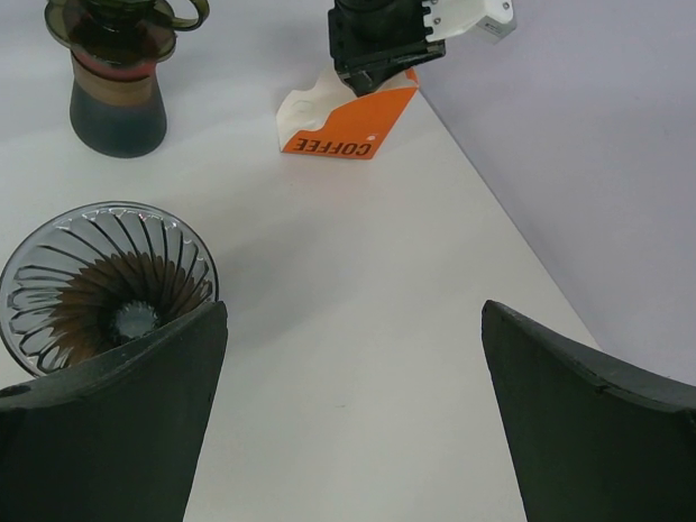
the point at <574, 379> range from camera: 3 inches.
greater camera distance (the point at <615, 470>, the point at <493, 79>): The point at <493, 79>.
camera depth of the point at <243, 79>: 22 inches.
